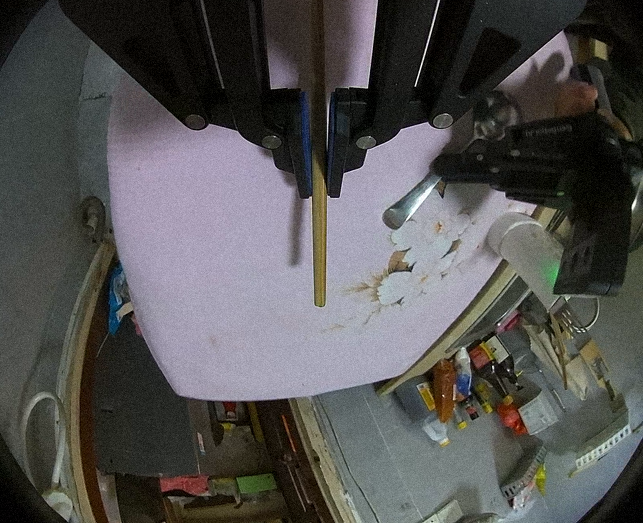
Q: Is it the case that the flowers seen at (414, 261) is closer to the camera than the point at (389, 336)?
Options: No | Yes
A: Yes
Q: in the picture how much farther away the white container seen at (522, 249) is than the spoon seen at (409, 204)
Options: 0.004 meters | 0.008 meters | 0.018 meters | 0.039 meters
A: 0.039 meters
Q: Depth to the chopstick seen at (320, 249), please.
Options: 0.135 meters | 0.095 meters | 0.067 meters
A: 0.135 meters
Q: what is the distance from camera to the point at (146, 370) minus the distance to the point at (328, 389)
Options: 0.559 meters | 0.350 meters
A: 0.350 meters
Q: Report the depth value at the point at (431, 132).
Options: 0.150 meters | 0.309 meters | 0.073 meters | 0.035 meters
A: 0.150 meters
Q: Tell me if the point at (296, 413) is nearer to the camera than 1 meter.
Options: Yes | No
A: Yes
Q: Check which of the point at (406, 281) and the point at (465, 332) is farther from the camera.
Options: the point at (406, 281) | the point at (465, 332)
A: the point at (465, 332)
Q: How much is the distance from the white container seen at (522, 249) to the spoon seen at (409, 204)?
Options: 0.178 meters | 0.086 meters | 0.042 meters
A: 0.178 meters
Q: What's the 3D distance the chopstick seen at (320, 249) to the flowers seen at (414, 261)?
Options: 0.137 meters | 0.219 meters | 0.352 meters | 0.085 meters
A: 0.137 meters
